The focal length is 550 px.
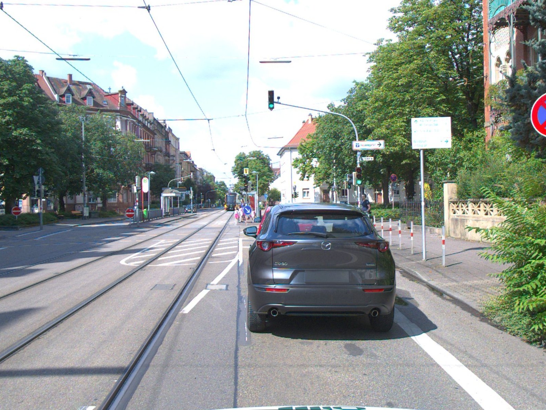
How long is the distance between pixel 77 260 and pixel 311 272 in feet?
38.2

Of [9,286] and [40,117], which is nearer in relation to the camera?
[9,286]

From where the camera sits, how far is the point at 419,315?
7884 mm

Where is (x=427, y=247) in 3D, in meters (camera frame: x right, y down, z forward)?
(4.90, 1.28, 17.32)

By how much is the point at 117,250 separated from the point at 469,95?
995 inches

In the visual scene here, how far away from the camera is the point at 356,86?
5268 cm

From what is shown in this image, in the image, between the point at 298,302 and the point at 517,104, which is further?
the point at 517,104

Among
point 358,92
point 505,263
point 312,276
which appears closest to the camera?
point 312,276

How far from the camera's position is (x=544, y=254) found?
21.6ft

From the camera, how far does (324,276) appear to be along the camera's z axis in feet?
20.3

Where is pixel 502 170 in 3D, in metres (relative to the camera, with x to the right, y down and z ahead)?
(7.43, -1.06, 17.56)

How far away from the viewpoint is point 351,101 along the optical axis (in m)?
43.5

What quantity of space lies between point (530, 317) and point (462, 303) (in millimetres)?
2272

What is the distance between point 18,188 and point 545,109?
151 ft

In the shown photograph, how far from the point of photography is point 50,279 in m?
11.9

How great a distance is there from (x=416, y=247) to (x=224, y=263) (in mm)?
6718

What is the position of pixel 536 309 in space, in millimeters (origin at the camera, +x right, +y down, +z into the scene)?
(3187, 1206, 6566)

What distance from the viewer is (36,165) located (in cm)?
4694

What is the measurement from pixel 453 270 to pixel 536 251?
18.7ft

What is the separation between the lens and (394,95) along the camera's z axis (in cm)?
3271

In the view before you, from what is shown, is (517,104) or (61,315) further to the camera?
(517,104)

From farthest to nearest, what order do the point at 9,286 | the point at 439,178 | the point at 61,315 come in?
the point at 439,178 > the point at 9,286 > the point at 61,315

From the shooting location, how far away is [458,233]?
65.3 feet
